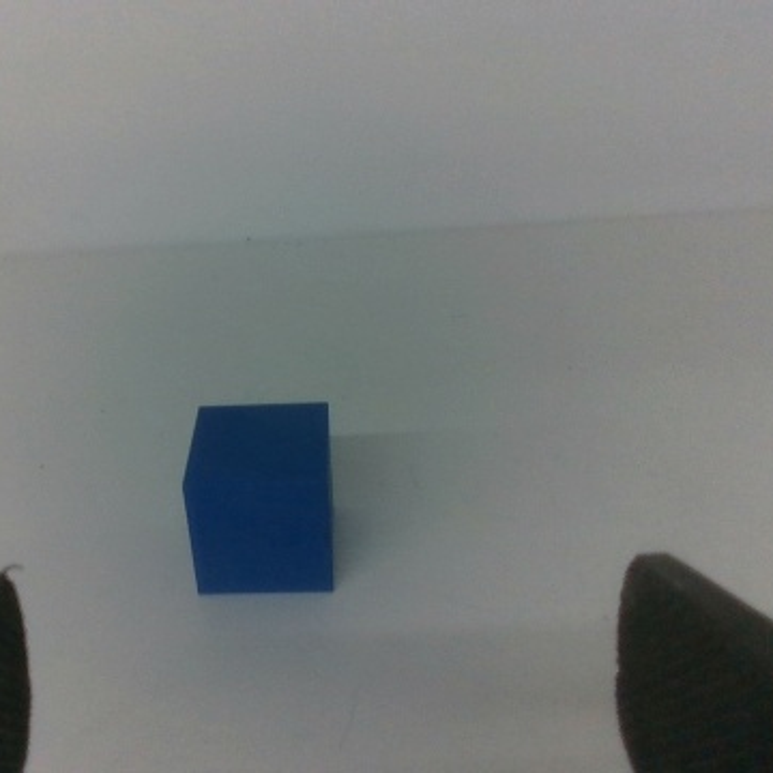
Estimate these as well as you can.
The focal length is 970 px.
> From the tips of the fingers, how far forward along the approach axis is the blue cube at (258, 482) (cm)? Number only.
19.4
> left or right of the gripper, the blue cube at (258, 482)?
left
